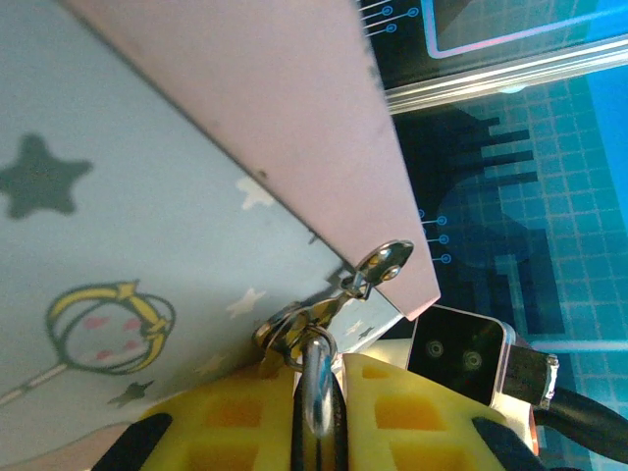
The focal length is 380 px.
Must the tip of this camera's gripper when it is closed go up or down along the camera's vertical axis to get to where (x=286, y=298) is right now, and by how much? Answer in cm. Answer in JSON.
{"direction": "up", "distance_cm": 2.3}

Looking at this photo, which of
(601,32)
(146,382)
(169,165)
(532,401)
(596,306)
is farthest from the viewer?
(601,32)

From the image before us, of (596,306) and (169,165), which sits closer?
(169,165)

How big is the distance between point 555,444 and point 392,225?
655 millimetres

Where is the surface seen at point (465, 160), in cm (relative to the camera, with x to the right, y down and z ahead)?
(29.0, -14.3, 72.8)

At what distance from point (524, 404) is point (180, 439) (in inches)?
6.41

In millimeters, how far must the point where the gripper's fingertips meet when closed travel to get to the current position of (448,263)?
637

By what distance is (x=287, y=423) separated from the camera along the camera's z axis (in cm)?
6.3

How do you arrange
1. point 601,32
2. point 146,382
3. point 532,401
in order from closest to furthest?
point 146,382
point 532,401
point 601,32

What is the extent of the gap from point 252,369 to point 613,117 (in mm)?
816

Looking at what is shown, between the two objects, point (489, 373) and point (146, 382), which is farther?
point (489, 373)

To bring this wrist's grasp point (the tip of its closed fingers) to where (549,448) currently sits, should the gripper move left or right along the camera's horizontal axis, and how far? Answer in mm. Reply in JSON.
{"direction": "right", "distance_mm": 338}

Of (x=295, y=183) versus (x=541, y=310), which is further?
(x=541, y=310)

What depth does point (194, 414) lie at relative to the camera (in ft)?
0.213

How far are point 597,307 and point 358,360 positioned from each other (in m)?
0.664

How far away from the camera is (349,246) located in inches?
2.53

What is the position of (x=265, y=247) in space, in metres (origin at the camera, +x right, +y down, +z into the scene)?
(-0.007, 0.002, 0.055)

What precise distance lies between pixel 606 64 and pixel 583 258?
359mm

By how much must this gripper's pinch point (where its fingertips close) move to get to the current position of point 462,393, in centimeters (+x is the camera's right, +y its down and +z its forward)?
(6.7, 3.9, 8.1)

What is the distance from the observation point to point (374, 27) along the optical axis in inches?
25.56

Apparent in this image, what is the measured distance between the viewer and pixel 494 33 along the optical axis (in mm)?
658

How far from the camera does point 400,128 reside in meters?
0.799

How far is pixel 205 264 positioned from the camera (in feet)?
0.166

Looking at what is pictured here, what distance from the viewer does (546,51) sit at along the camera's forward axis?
2.270 feet

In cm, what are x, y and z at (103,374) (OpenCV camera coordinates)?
(-3.1, 2.1, 5.6)

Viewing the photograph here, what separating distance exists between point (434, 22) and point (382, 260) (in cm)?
69.9

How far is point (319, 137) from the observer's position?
45mm
